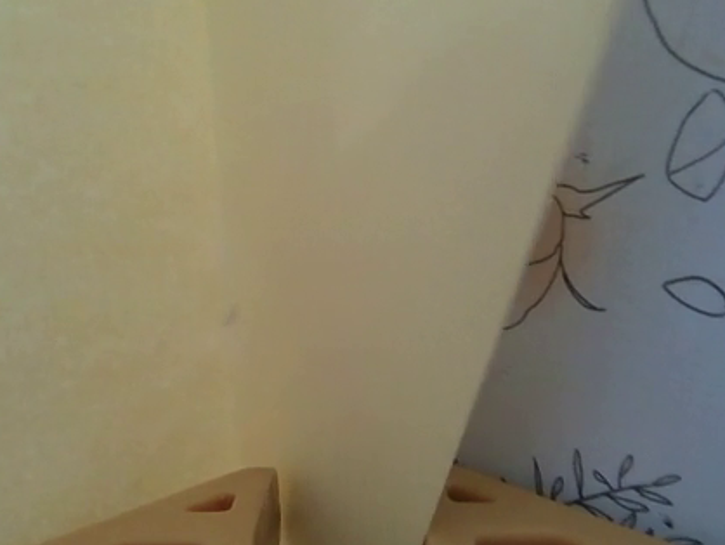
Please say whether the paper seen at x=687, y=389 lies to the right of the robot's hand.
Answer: Yep.
